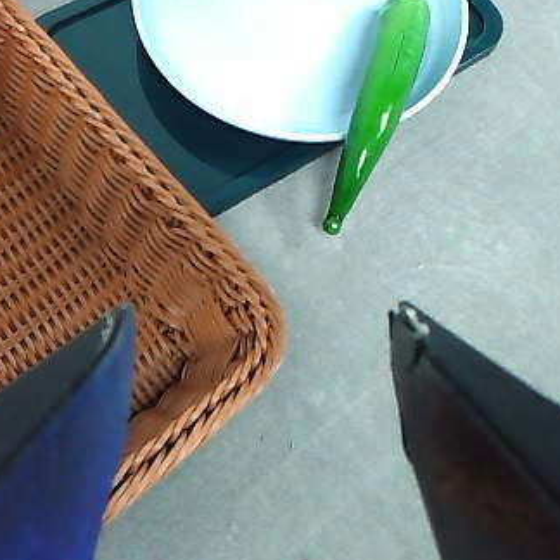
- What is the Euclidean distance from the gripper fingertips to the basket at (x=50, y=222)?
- Something like 29.4 centimetres.
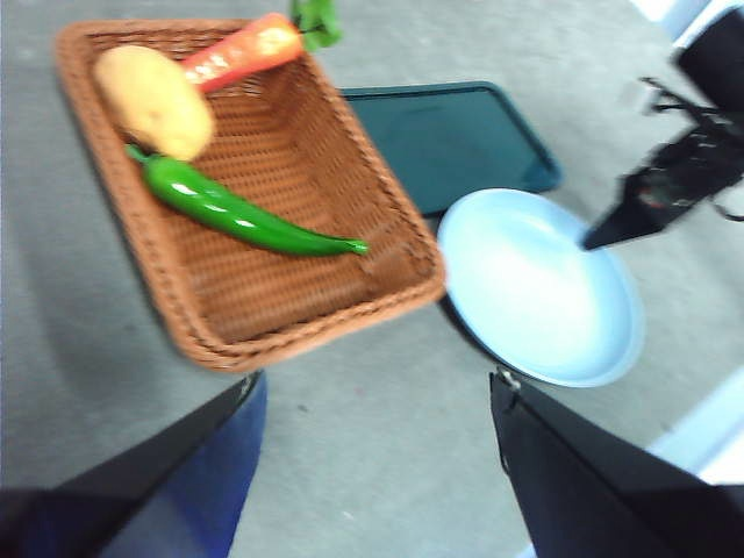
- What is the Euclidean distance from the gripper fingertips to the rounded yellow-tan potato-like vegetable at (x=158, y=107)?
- Something like 30.6 centimetres.
